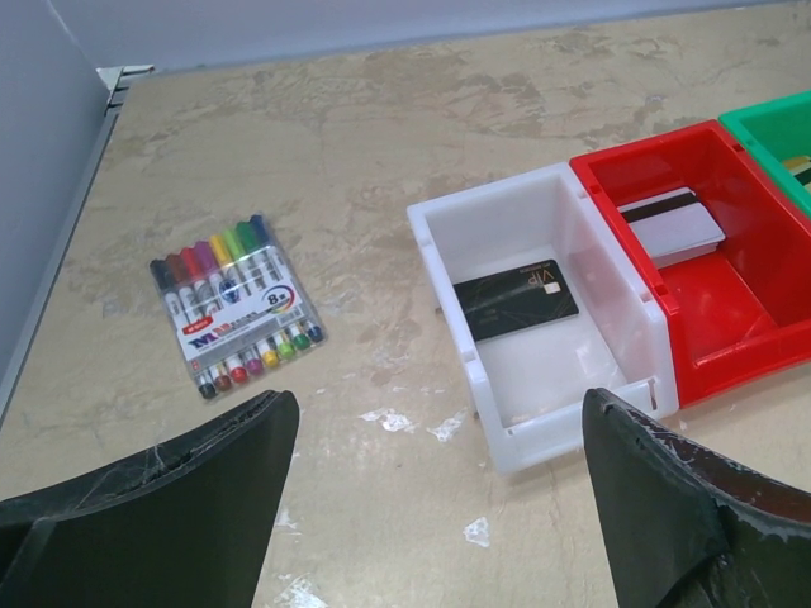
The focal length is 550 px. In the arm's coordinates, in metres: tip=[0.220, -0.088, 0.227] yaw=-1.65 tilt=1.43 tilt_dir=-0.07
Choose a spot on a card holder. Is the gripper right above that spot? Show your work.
Card holder: pixel (750, 298)
Going straight down, the gripper lands at: (479, 551)
Error right in the image: about 0.202 m
Error up in the image: about 0.169 m
Image right, in the arm's axes = (cos(yaw), sin(yaw)) = (cos(-1.65), sin(-1.65)) = (-0.079, -0.997)
Image up, in the arm's axes = (-sin(yaw), cos(yaw)) = (0.997, -0.079)
Move = error right * image right + error up * image up = 0.202 * (-0.079, -0.997) + 0.169 * (0.997, -0.079) = (0.153, -0.215) m
Target = tip + move = (0.220, -0.088) + (0.153, -0.215) = (0.373, -0.303) m
Distance to move = sqrt(0.153^2 + (-0.215)^2) = 0.264 m
Lined up (within 0.02 m)? 0.264 >= 0.02, so no
